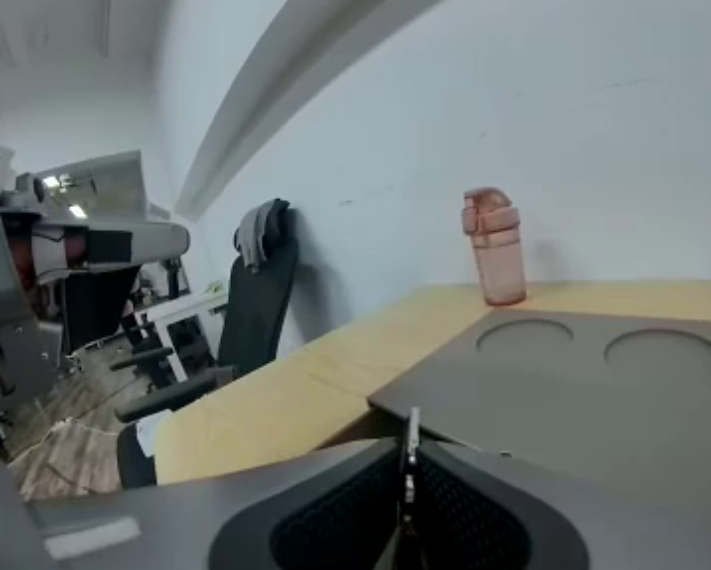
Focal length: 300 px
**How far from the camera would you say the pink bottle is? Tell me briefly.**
In this image, the depth of the pink bottle is roughly 42.7 centimeters.

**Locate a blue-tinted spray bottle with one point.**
This photo doesn't show any blue-tinted spray bottle.

